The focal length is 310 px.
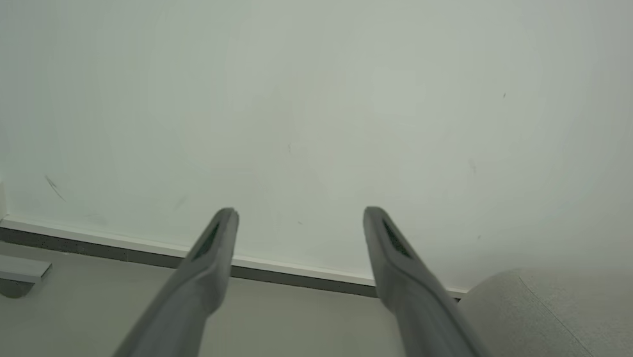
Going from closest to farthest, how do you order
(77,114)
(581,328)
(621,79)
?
(581,328) < (77,114) < (621,79)

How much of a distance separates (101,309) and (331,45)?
0.699m

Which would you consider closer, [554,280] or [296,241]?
[554,280]

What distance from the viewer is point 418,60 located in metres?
0.625

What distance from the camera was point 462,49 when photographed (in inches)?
24.74

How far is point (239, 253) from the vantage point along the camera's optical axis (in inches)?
30.03

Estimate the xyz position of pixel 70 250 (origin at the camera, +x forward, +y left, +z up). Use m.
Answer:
(0.674, 0.580, -0.170)

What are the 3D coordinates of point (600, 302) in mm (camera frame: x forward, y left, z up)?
(522, -475, -206)

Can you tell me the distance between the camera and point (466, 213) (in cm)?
81.1

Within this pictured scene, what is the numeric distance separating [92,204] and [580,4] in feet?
3.543

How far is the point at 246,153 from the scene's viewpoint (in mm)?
650

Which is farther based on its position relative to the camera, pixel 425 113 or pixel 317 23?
pixel 425 113

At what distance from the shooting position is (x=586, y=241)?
91.7 cm

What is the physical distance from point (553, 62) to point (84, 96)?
0.935 metres

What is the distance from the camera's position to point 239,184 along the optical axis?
68.0 cm

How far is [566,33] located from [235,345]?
92.5cm

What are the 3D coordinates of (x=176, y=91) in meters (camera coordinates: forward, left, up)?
(0.576, 0.265, 0.165)

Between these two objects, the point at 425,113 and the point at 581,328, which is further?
the point at 425,113

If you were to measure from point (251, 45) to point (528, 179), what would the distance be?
71.5 centimetres

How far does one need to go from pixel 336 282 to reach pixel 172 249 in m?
0.438

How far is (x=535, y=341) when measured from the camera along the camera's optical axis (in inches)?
19.45

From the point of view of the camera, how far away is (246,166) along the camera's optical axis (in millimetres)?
663

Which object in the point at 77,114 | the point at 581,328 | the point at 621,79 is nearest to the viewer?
the point at 581,328
